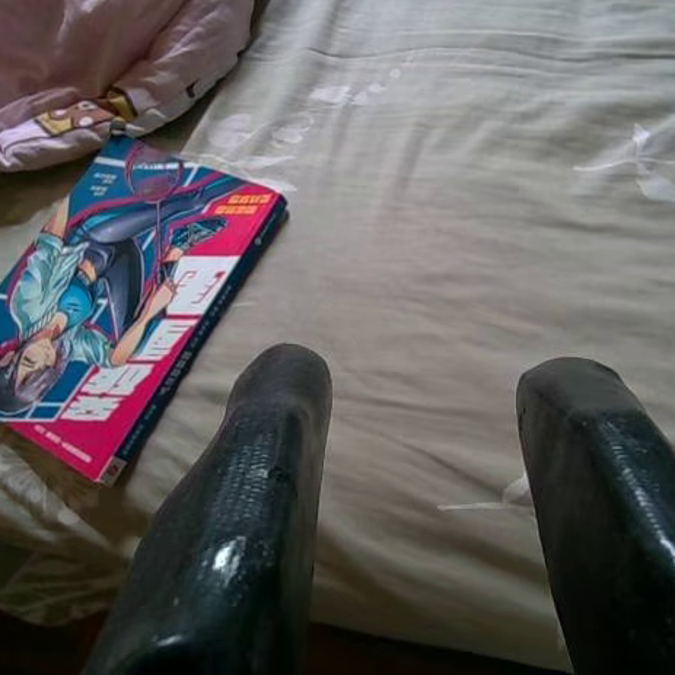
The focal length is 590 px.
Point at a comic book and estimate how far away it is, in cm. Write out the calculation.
Position in the image: (117, 314)
Edges: (19, 432), (191, 163)
Apparent size = sqrt((191 - 19)**2 + (432 - 163)**2) = 319 px
Real size ~ 20.2 cm
Depth = focal length * real size / apparent size = 590 * 20.2 / 319 = 37.4 cm
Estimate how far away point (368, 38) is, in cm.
42.9
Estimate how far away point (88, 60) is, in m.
0.41
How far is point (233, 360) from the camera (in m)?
0.35
